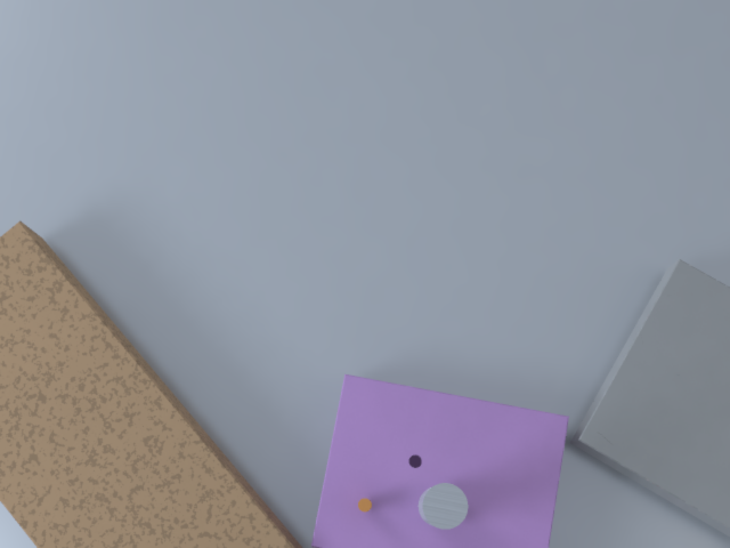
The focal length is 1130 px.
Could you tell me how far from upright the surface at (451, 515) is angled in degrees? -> 90°
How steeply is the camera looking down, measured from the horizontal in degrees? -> 78°
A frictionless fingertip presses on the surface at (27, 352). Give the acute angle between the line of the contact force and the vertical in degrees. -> 0°
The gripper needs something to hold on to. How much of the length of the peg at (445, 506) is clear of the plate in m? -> 0.06 meters
